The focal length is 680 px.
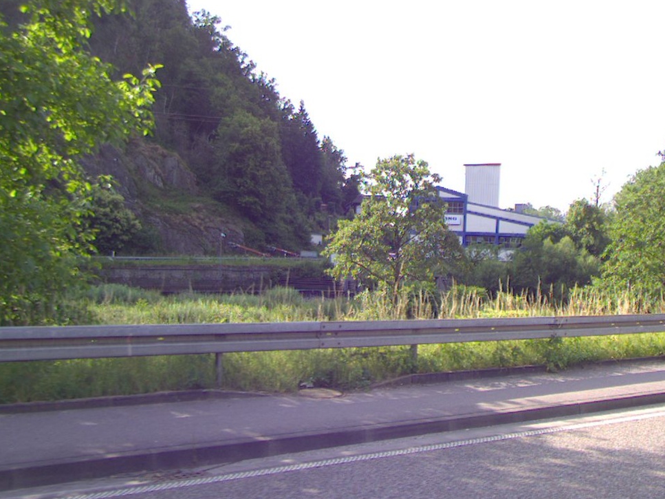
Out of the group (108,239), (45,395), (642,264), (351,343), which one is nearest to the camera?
(45,395)

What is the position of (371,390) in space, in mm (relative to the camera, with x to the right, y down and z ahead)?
(454, 1554, 7683)

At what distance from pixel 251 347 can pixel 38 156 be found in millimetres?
4670

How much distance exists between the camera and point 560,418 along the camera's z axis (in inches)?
284

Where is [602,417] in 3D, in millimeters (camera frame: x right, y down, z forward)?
(2981, 1781, 7300)

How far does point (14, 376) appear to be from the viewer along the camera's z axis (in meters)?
6.48

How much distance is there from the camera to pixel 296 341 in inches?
307

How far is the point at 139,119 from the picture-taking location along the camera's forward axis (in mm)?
11298

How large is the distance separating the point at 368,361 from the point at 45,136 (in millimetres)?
5329

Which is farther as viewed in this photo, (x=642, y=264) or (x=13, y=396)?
(x=642, y=264)

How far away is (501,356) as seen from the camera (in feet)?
30.9

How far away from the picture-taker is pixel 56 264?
33.4ft

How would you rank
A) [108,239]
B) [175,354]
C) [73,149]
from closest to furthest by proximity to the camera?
[175,354]
[73,149]
[108,239]

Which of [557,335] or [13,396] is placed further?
[557,335]

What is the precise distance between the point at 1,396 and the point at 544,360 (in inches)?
273

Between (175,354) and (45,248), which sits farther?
(45,248)

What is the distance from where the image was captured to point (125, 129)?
11216 millimetres

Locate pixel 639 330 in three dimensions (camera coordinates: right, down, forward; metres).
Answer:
(5.31, 1.34, 11.44)

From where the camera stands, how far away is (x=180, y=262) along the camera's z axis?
75.2m

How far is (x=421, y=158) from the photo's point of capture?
102ft

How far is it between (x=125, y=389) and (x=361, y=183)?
25.7m

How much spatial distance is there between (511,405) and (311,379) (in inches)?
94.4

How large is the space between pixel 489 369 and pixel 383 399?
241 cm
